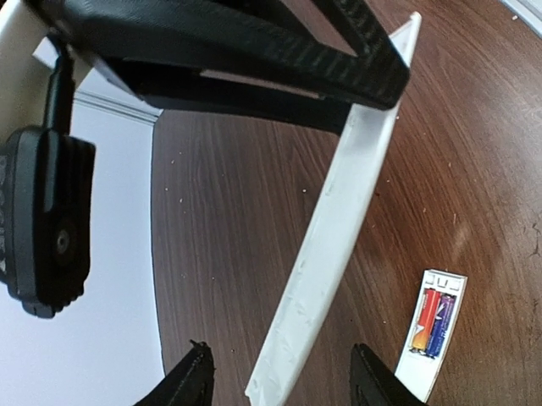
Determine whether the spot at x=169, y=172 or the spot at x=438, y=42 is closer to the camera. The spot at x=438, y=42, by the look of it.
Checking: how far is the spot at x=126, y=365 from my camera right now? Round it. Somewhere near 18 inches.
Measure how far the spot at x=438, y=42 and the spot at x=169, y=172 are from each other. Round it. Around 21 inches.
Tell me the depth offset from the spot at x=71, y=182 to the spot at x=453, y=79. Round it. Approximately 5 inches.
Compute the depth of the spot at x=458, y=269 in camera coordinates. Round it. It's about 7 inches away.
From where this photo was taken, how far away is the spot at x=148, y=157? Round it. Roughly 28 inches from the viewpoint.
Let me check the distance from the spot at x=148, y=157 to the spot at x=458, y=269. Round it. About 29 inches apart.
